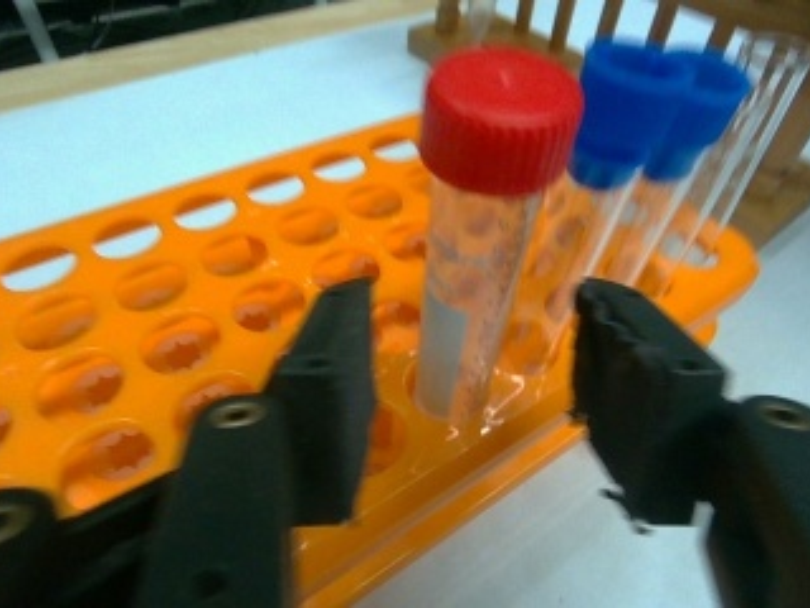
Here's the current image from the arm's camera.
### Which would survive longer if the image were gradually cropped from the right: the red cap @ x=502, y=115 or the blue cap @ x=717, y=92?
the red cap

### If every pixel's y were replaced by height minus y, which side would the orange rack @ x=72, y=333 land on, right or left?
left

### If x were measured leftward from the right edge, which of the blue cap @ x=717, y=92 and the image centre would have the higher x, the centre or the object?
the centre

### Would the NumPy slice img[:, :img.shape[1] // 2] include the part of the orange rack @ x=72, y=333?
yes

